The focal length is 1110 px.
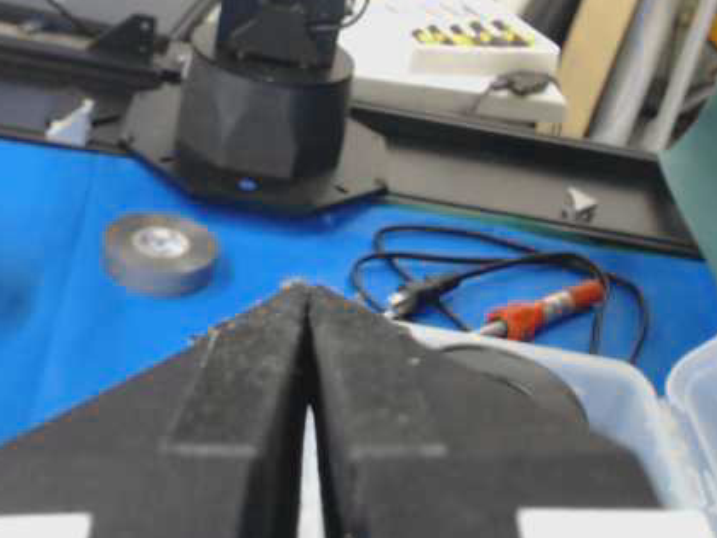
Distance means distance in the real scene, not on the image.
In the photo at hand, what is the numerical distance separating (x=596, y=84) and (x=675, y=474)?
2.159m

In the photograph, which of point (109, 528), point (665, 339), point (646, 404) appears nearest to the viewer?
point (109, 528)

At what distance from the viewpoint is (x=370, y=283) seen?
71.6 cm

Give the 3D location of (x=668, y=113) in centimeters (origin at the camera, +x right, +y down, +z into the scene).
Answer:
(71.9, -36.2, 260.8)

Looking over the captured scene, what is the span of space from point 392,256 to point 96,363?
23.3 cm

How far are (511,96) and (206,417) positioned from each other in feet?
3.809

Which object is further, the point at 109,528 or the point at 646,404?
the point at 646,404

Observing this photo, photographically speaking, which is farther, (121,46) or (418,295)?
(121,46)

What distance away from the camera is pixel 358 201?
796 mm

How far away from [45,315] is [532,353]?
0.269 metres

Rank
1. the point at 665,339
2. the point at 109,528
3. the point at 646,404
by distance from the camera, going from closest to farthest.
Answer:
the point at 109,528
the point at 646,404
the point at 665,339

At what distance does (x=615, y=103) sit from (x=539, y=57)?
1.358m

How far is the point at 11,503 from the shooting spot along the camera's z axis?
0.285 feet

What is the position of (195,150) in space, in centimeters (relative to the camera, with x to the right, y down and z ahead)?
(-11.5, -8.4, 77.8)

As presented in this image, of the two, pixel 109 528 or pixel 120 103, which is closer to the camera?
pixel 109 528

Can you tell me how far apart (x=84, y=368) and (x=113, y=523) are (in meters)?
0.518

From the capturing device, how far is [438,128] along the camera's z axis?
93.6 centimetres

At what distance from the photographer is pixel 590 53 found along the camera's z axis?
8.332ft

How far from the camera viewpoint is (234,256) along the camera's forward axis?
70.8cm

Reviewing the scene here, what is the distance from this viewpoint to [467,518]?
0.273 ft

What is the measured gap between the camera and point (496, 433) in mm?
99

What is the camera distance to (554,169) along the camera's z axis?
3.068 feet

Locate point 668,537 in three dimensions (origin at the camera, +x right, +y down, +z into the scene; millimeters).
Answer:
(23, 20, 84)
